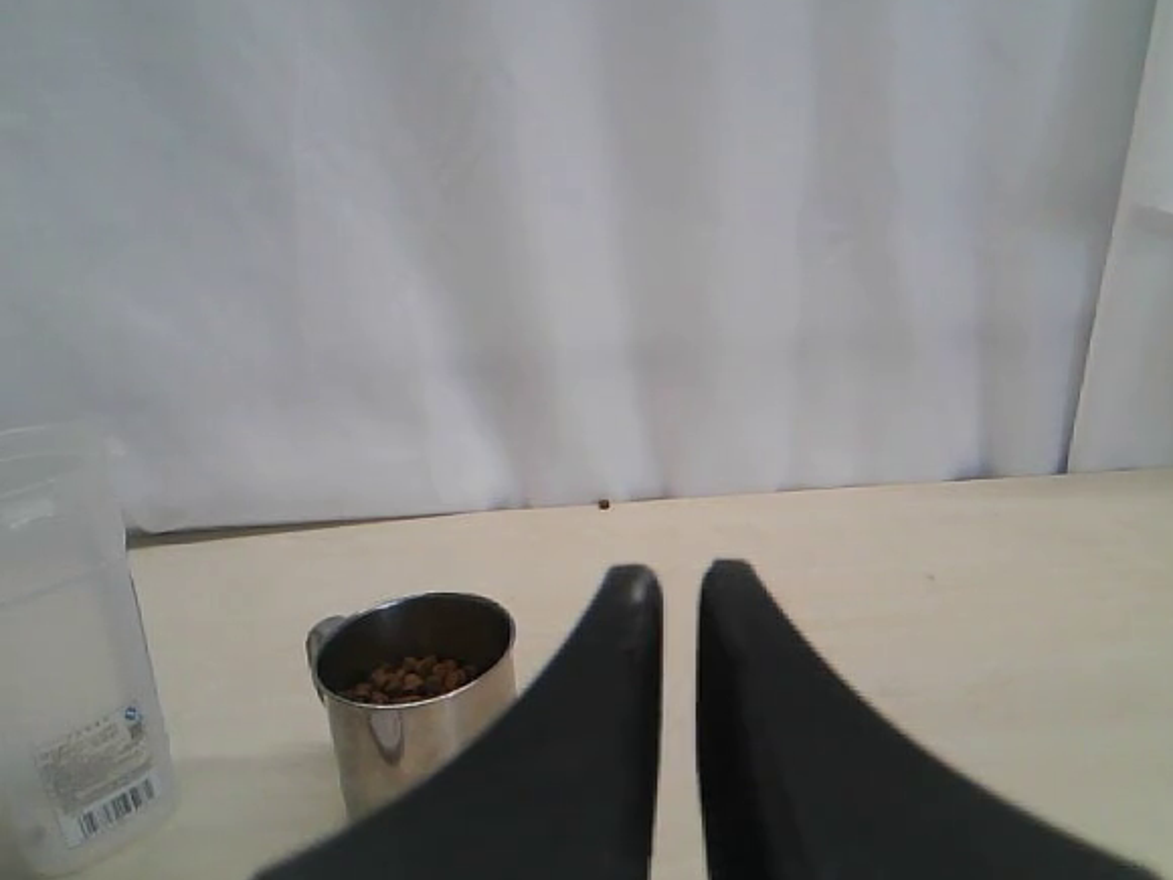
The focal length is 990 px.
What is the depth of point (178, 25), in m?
0.600
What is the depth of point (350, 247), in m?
0.653
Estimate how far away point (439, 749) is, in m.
0.391
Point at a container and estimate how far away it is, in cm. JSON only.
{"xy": [87, 779], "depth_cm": 40.6}
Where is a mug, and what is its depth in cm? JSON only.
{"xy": [389, 745], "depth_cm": 38.8}
